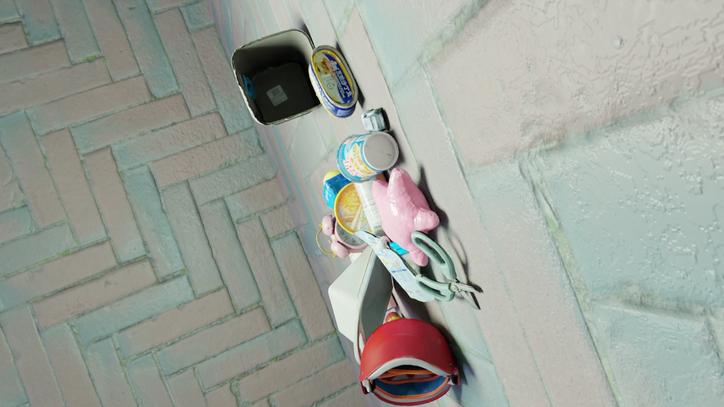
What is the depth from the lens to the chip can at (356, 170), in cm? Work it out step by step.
Edges: (365, 134), (377, 236)
Physical size parallel to the image plane: about 21.3 cm
Size in pixels = sqrt((377 - 365)^2 + (236 - 134)^2) = 103 px
Focal length: about 520 px
Depth = focal length * physical size / size in pixels = 520 * 21.3 / 103 = 107.5 cm
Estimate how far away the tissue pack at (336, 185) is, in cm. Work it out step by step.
Edges: (346, 178), (327, 206)
Physical size parallel to the image plane: about 8.4 cm
Size in pixels = sqrt((346 - 327)^2 + (206 - 178)^2) = 34 px
Depth = focal length * physical size / size in pixels = 520 * 8.4 / 34 = 128.5 cm
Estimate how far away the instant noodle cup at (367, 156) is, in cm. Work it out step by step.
Edges: (336, 155), (399, 155)
Physical size parallel to the image plane: about 11.8 cm
Size in pixels = 399 - 336 = 63 px
Depth = focal length * physical size / size in pixels = 520 * 11.8 / 63 = 97.4 cm
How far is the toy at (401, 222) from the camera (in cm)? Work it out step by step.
Edges: (373, 181), (427, 262)
Physical size parallel to the image plane: about 17.6 cm
Size in pixels = sqrt((427 - 373)^2 + (262 - 181)^2) = 97 px
Depth = focal length * physical size / size in pixels = 520 * 17.6 / 97 = 94.4 cm
